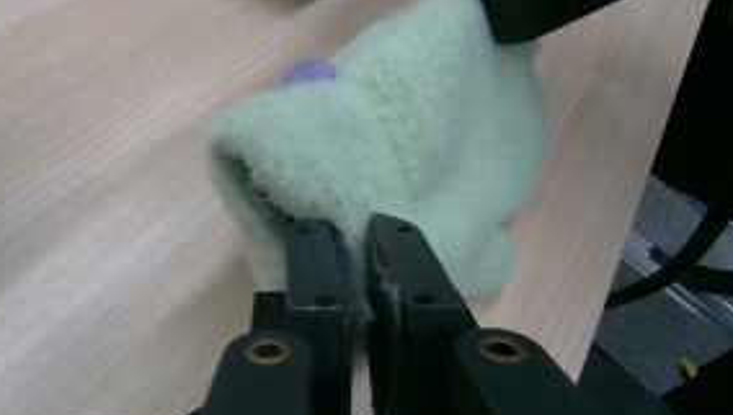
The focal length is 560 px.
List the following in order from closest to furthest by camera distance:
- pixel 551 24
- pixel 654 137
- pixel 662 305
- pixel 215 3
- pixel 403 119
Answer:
pixel 403 119, pixel 551 24, pixel 215 3, pixel 654 137, pixel 662 305

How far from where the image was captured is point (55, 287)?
118mm

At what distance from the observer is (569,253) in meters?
0.197

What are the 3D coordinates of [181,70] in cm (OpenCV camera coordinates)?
(-5.6, -4.2, 16.7)

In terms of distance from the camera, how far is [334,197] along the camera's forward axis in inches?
3.61

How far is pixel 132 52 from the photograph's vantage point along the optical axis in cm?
16.2

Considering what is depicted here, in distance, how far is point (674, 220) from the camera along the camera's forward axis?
1.276 m

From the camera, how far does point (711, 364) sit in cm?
44.3

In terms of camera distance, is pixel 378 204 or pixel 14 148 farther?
pixel 14 148

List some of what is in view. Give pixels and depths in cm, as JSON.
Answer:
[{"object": "mitten", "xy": [403, 132], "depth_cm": 11.3}]

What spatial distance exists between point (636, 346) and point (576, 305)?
99.9 centimetres

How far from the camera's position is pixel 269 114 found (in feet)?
0.300

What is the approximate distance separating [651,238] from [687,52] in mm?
985

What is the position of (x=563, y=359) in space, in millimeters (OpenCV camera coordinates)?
(58, 45, 171)

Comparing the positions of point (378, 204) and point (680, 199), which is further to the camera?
point (680, 199)

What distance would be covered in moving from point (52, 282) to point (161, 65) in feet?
0.247

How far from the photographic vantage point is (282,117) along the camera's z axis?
0.092 meters

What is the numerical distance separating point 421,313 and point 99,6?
15.2cm
